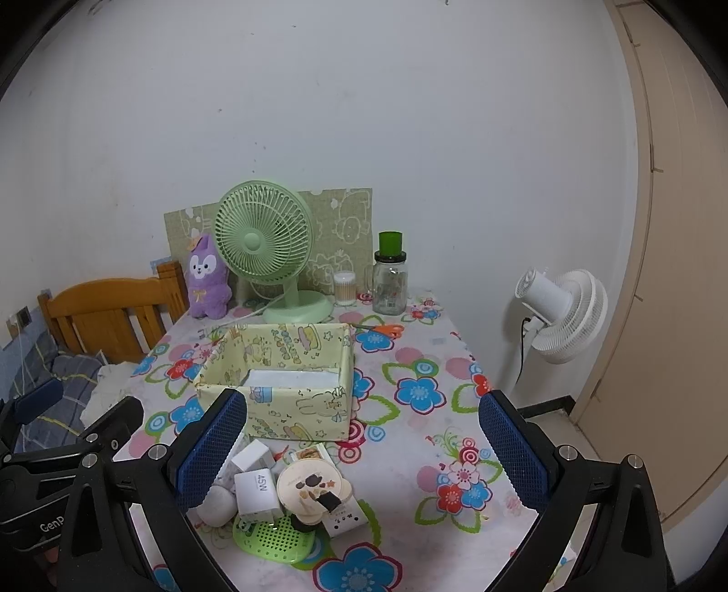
Between the spot at pixel <399, 440> and the spot at pixel <517, 261>, the object deeper in the scene is the spot at pixel <517, 261>.
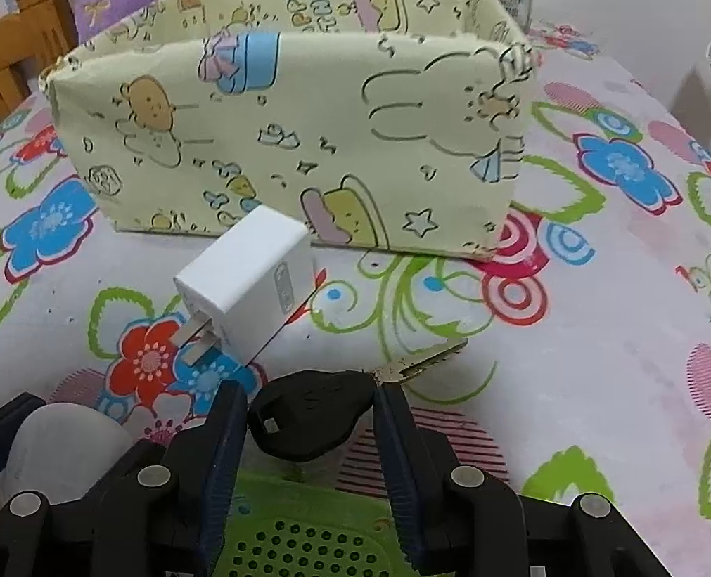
Between the spot at pixel <362, 109> and the spot at pixel <198, 5>, the object deeper in the scene is the spot at pixel <198, 5>.
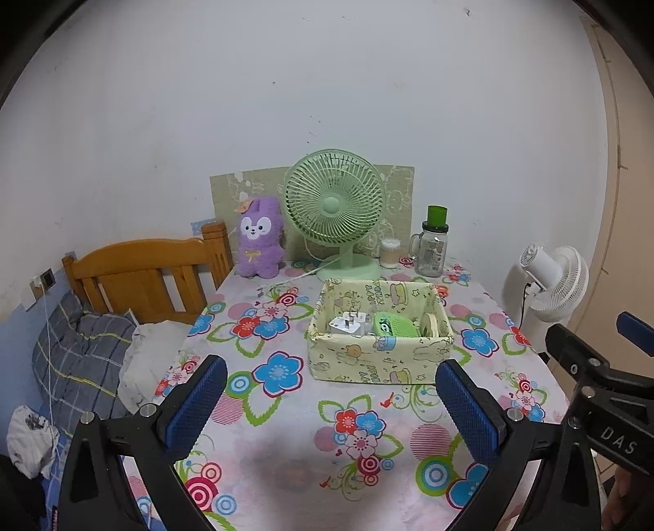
Between the spot at pixel <480, 142> and the spot at pixel <419, 367>, the object deeper in the scene is the spot at pixel <480, 142>.
